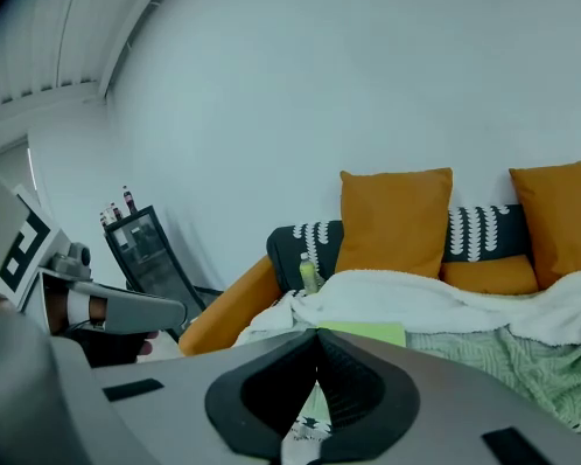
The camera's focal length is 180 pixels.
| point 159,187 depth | 1615 millimeters |
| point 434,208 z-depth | 409 millimeters |
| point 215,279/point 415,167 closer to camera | point 415,167 |
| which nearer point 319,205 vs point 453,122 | point 453,122 |
